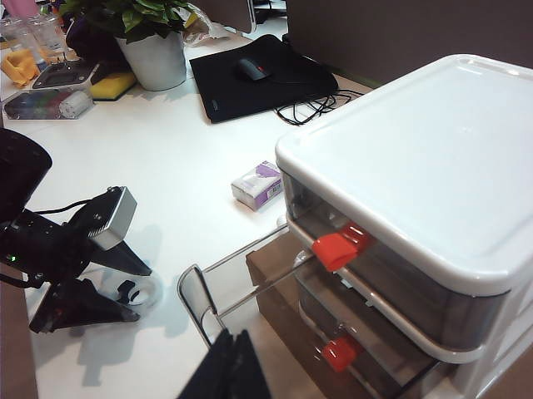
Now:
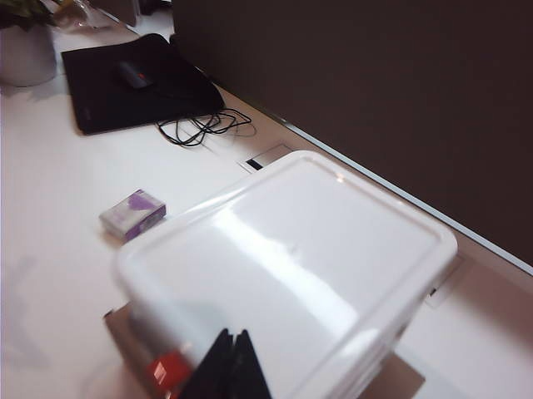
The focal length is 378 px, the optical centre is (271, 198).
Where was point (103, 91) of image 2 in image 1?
[227, 85]
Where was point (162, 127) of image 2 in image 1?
[281, 112]
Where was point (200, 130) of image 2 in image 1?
[316, 111]
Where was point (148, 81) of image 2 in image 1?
[266, 73]
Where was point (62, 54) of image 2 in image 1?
[190, 61]
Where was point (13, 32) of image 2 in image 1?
[153, 40]
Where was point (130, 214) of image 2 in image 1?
[258, 181]
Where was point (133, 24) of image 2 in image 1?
[249, 31]
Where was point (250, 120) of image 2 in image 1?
hidden
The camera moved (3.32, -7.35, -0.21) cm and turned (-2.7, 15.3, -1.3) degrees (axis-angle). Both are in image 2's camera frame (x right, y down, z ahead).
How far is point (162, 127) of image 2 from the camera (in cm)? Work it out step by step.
In image 1: (281, 112)
Lens distortion: small
Without the rotation = (281, 112) rotated by (2.7, -15.3, 1.3) degrees = (180, 89)
Disparity in y = 89 − 127 = -38 px
Pixels from centre = 89 − 198 = -109 px
Depth = (focal length × move down − pixels from centre × move ahead) / disparity = (378 × (-7.35) − (-109) × (-0.21)) / (-38) = (-2778.3 − 22.89) / (-38) = -2801.19 / (-38) = 73.7 cm
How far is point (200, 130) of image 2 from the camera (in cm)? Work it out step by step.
In image 1: (316, 111)
Lens distortion: small
Without the rotation = (316, 111) rotated by (2.7, -15.3, 1.3) degrees = (217, 92)
Disparity in y = 92 − 130 = -38 px
Pixels from centre = 92 − 198 = -106 px
Depth = (focal length × move down − pixels from centre × move ahead) / disparity = (378 × (-7.35) − (-106) × (-0.21)) / (-38) = (-2778.3 − 22.26) / (-38) = -2800.56 / (-38) = 73.7 cm
